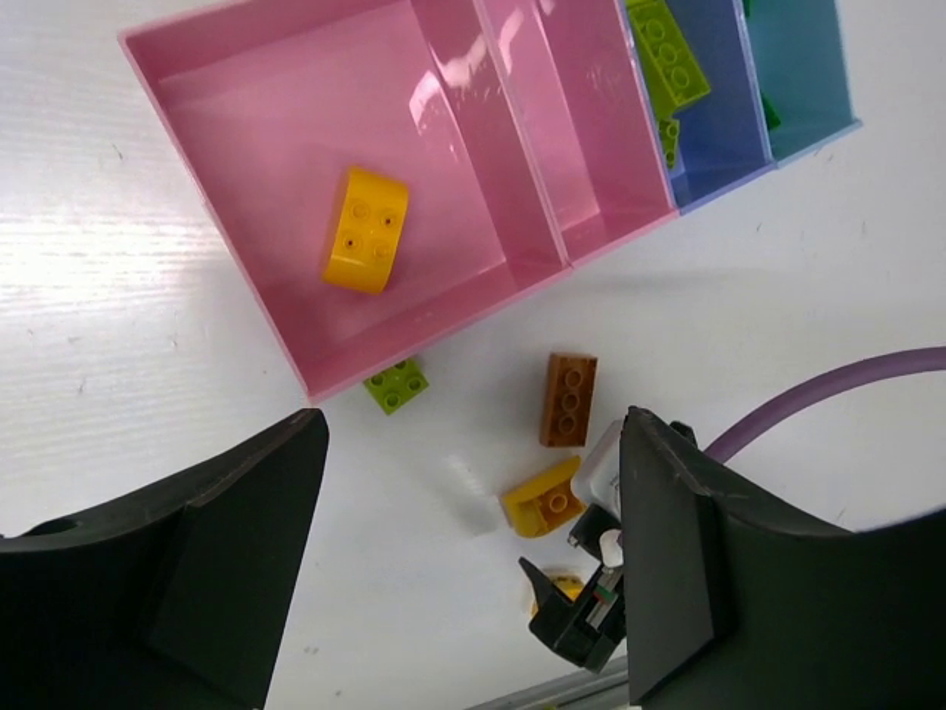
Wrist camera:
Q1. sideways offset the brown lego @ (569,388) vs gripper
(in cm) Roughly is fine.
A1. 7 centimetres right

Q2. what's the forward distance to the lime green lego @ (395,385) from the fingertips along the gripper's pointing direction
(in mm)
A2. 121 millimetres

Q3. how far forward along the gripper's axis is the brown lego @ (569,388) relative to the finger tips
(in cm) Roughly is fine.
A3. 16 centimetres

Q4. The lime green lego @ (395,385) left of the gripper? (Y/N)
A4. Y

